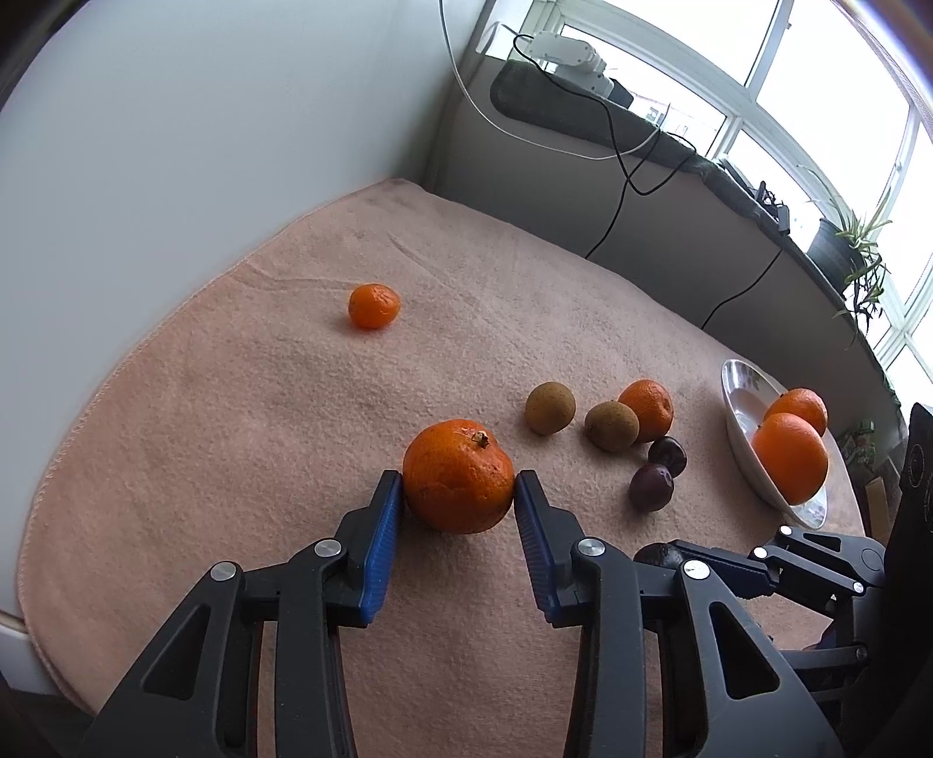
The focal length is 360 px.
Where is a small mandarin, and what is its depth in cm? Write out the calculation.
Position in the image: (375, 305)
Endpoints: (347, 307), (400, 307)
Apparent size = 400 - 347 = 53 px
Actual size ≈ 2.8 cm
Depth = focal length × actual size / apparent size = 360 × 2.8 / 53 = 19.0 cm
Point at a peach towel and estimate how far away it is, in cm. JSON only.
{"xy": [234, 467], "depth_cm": 11.2}
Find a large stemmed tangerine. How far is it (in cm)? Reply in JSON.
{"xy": [458, 476], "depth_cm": 10.6}
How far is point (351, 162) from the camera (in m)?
0.25
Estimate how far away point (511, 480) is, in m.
0.12
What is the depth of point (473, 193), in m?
0.46
